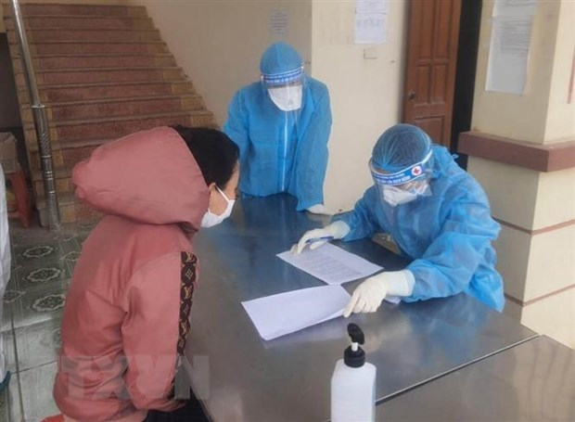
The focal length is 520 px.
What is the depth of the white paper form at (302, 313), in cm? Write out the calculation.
Edge pixels: (252, 322), (350, 297)
Physical size: about 22.8 cm
Size in the image = sqrt((350 - 252)^2 + (322 - 297)^2) = 101 px
Depth = focal length * physical size / size in the image = 520 * 22.8 / 101 = 117.4 cm
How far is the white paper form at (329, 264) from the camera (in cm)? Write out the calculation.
Edge pixels: (277, 254), (382, 268)
Physical size: about 28.9 cm
Size in the image = sqrt((382 - 277)^2 + (268 - 254)^2) = 106 px
Depth = focal length * physical size / size in the image = 520 * 28.9 / 106 = 141.8 cm
